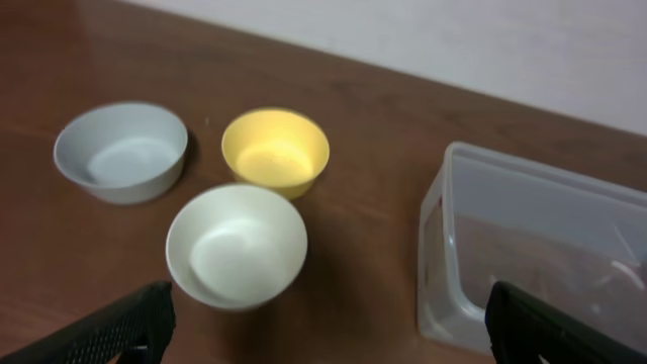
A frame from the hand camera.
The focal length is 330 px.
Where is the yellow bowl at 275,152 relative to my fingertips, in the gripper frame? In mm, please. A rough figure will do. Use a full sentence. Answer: The TCP reaches the yellow bowl at 275,152 after a tool-frame translation of 64 mm to the left, 78 mm down and 324 mm forward.
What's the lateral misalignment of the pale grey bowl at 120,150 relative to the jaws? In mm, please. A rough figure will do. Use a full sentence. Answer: To be in line with the pale grey bowl at 120,150, the fingertips should slide 238 mm to the left.
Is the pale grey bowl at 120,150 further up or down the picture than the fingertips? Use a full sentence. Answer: In the picture, the pale grey bowl at 120,150 appears further up.
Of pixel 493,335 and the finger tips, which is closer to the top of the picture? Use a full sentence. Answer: The finger tips are closer to the top edge than pixel 493,335.
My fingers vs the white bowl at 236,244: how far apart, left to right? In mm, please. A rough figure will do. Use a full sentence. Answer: To line the gripper up with the white bowl at 236,244, it needs to move 90 mm to the left.
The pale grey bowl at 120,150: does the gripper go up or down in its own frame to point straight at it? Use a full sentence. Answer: In the gripper frame, the vertical direction toward the pale grey bowl at 120,150 is down.
